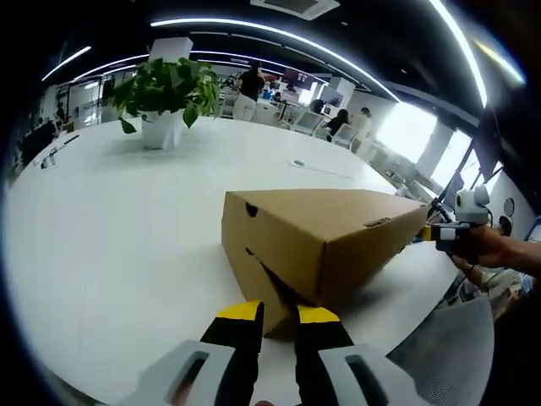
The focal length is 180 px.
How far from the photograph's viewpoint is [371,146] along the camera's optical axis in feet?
11.81

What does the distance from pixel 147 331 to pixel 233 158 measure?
479mm

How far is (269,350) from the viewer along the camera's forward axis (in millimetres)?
162

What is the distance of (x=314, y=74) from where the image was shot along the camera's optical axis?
4.49 m

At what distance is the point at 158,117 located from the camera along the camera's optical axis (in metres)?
0.35

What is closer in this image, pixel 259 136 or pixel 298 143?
pixel 259 136

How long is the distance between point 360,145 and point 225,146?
3756 mm

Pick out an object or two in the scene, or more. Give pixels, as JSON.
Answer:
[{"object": "white tabletop", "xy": [101, 229]}]

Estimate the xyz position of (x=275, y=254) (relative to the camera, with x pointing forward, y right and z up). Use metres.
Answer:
(0.116, -0.002, -0.022)

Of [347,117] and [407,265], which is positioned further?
[347,117]

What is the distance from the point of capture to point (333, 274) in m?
0.09

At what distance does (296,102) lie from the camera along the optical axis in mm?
2766

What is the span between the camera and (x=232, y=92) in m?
2.26

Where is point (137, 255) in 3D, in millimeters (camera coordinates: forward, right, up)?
(190, -199, -50)

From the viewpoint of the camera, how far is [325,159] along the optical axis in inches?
30.38

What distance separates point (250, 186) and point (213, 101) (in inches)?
13.24

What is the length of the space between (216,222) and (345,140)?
3.14 meters

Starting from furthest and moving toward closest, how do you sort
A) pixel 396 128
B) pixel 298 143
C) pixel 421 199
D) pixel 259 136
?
pixel 396 128 → pixel 421 199 → pixel 298 143 → pixel 259 136
